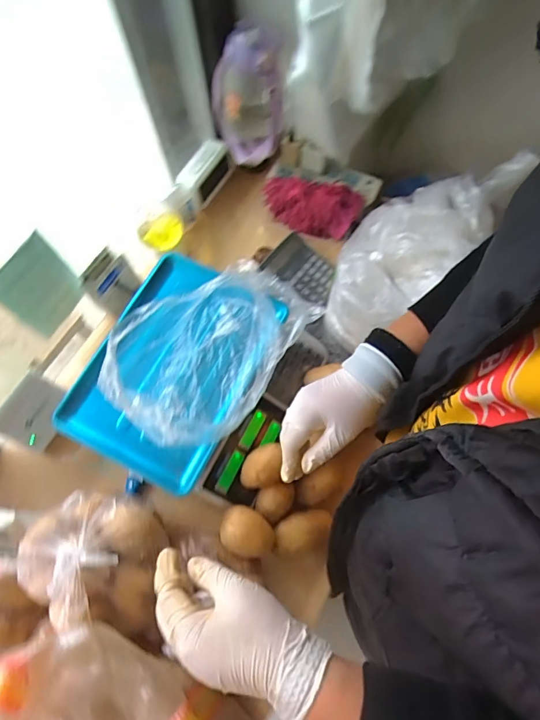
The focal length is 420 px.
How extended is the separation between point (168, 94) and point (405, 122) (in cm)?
52.3

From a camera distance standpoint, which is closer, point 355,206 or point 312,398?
point 312,398

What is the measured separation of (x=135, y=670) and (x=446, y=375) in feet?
1.334

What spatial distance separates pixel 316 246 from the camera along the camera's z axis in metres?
0.852

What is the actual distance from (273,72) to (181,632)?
2.630ft

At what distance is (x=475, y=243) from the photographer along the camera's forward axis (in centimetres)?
63.1

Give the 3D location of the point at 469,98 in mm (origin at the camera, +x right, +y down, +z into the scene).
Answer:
(436, -570, 925)

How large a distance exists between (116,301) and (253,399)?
363mm

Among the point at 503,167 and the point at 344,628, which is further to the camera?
the point at 344,628

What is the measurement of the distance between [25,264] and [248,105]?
481mm

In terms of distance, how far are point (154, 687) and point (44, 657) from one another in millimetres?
108

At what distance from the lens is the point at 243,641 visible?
30.3cm

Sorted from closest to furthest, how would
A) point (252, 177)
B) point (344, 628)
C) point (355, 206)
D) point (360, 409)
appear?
point (360, 409), point (344, 628), point (355, 206), point (252, 177)

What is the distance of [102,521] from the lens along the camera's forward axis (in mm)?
536

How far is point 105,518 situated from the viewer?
1.765 feet

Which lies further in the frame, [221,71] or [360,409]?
[221,71]

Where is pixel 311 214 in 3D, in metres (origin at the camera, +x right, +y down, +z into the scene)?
(0.083, -0.288, 0.842)

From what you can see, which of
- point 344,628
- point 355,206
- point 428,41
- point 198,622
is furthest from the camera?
point 355,206

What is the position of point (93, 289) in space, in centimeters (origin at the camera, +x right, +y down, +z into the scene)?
(-30.9, -12.3, 74.2)

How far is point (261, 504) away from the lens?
0.639m

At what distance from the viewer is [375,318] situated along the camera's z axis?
0.636 meters

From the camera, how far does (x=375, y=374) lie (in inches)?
16.79

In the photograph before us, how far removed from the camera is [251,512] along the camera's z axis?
625 mm
